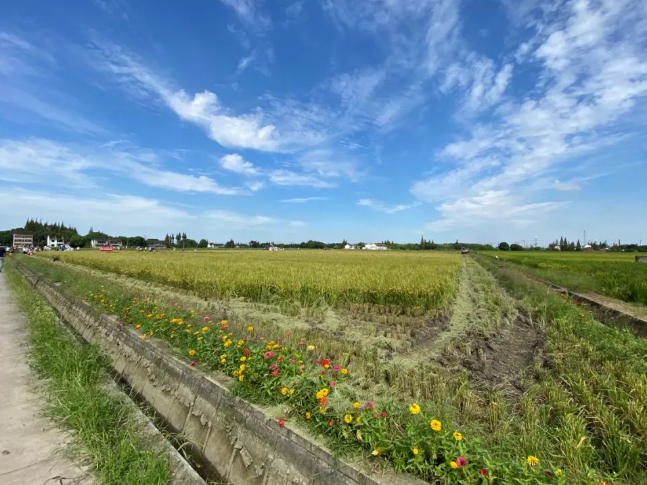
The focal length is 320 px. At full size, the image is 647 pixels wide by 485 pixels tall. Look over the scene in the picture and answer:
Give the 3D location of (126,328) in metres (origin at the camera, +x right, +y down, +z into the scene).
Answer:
(-3.61, 1.59, 5.90)

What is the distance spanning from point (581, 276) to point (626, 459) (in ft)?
58.4

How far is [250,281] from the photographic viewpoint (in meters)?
10.9

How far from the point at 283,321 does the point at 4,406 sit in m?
4.44

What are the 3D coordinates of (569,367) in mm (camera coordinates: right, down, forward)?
(3429, 1754, 4321)

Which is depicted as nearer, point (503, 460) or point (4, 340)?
point (503, 460)

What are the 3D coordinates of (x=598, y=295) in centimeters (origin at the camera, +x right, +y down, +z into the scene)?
(1112, 217, 1248)

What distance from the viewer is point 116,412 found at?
12.3 feet

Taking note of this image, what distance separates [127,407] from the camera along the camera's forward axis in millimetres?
3854

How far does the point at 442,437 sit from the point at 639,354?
4355 mm

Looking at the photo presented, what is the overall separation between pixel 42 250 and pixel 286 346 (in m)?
85.2

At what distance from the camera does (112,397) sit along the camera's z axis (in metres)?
3.98

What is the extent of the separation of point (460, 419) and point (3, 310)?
12.3m

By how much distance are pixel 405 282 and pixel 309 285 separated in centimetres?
312

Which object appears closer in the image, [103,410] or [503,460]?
[503,460]

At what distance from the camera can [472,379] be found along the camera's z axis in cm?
436

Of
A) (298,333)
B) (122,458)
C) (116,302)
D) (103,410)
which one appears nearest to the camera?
(122,458)

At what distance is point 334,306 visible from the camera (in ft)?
29.5

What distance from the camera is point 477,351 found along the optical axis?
5.53 meters

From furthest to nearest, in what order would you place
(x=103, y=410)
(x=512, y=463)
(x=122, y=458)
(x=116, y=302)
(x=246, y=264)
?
(x=246, y=264) → (x=116, y=302) → (x=103, y=410) → (x=122, y=458) → (x=512, y=463)

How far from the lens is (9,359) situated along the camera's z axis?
18.1 feet

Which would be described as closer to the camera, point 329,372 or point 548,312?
point 329,372

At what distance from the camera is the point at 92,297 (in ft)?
28.5
